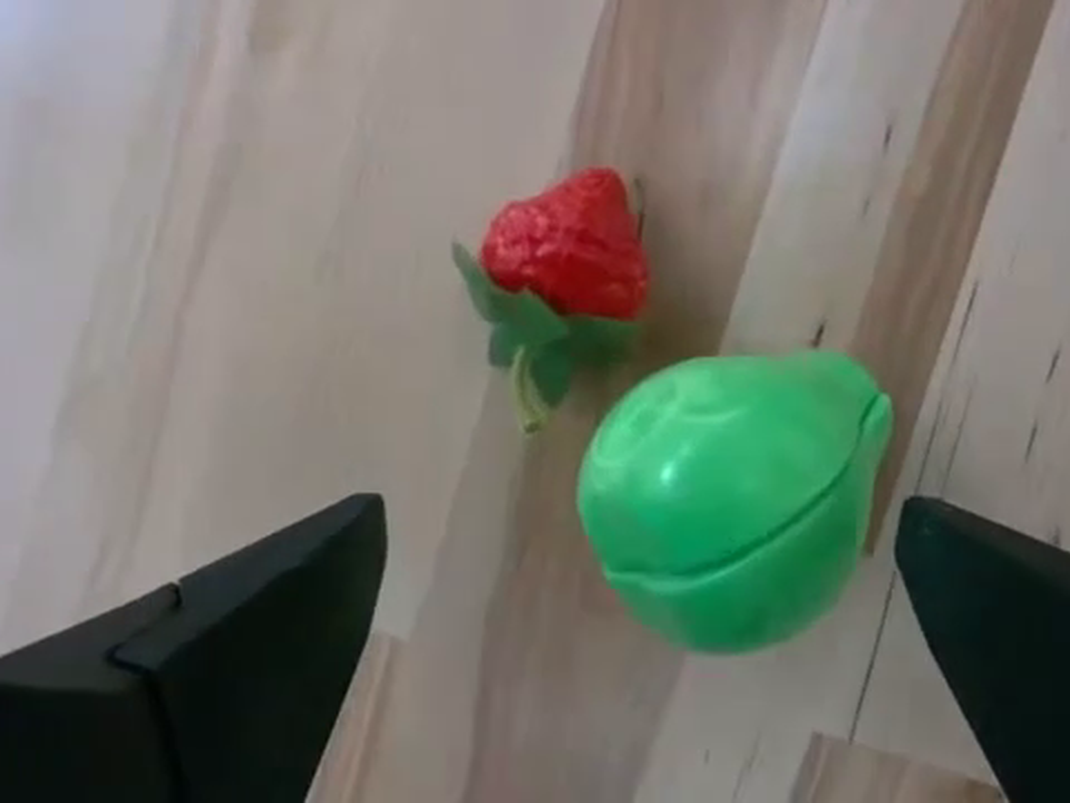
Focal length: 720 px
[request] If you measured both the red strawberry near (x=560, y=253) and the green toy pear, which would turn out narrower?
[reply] the red strawberry
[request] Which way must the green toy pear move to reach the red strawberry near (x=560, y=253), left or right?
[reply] left
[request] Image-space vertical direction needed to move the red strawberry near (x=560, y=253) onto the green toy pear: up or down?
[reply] down
